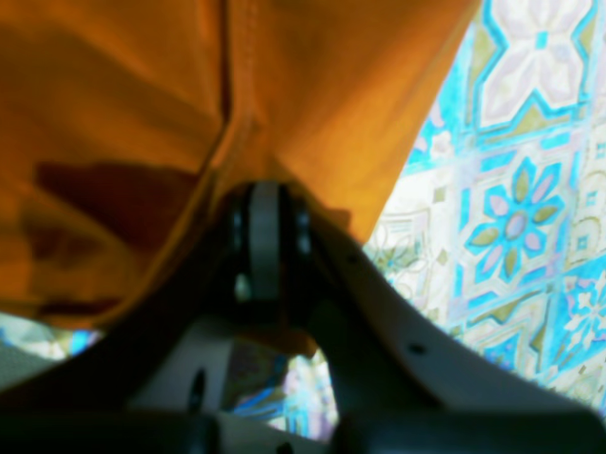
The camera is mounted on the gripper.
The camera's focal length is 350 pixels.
**Question:** What depth does the camera see the spot at pixel (x=262, y=244) at, in centimetres?
**Answer:** 9.5 centimeters

**Question:** Find the distance between the spot at pixel (x=136, y=75) and the camera. Measure in centimetres.
**Answer:** 9.6 centimeters

**Question:** Judging by depth only, is the spot at pixel (x=56, y=154) nearer to the viewer than the spot at pixel (x=120, y=424)? (Y/N)
**Answer:** N

**Question:** camera to the spot at pixel (x=229, y=82) longer than camera to the spot at pixel (x=576, y=258)? (Y/N)
**Answer:** N

**Question:** Give the depth of the spot at pixel (x=505, y=64) relative to the camera. Measure in centimetres.
**Answer:** 16.2 centimeters

**Question:** What distance separates the spot at pixel (x=56, y=154) from the spot at pixel (x=229, y=82), in centimetres?
**Answer:** 5.6 centimeters

